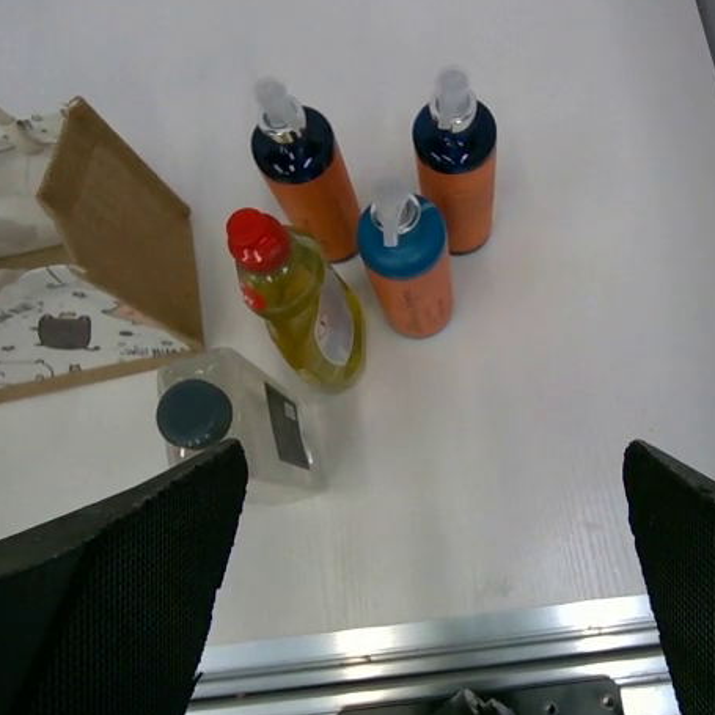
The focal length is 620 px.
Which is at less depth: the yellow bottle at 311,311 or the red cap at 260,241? the red cap
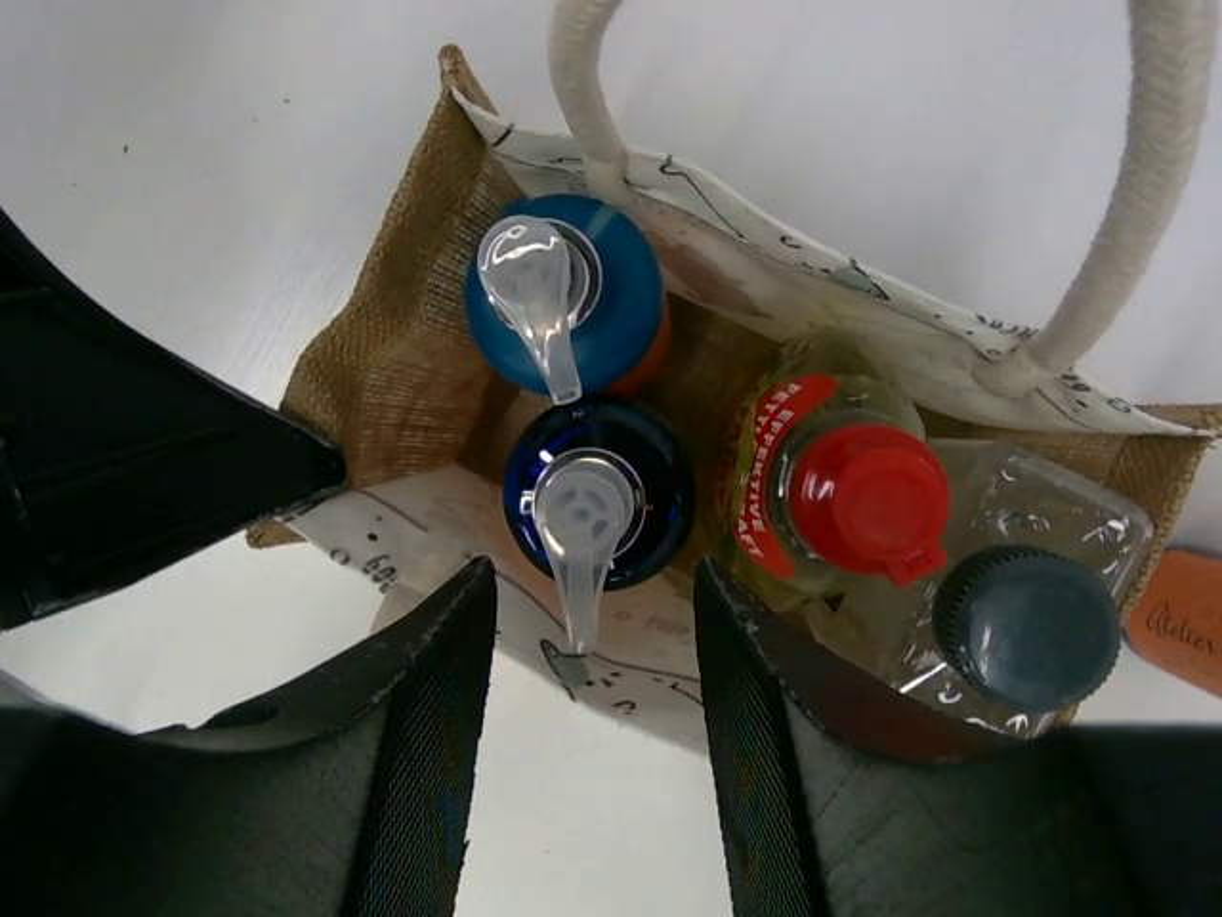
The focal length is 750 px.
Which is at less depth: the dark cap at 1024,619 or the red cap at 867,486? the red cap
